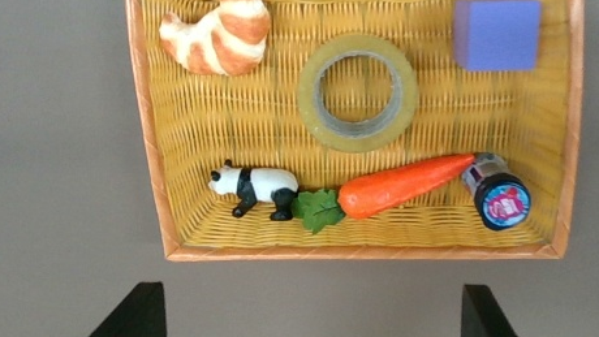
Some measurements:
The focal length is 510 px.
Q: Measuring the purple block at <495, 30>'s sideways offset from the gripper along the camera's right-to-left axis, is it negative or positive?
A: negative
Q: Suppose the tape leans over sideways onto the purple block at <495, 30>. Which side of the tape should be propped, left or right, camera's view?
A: right
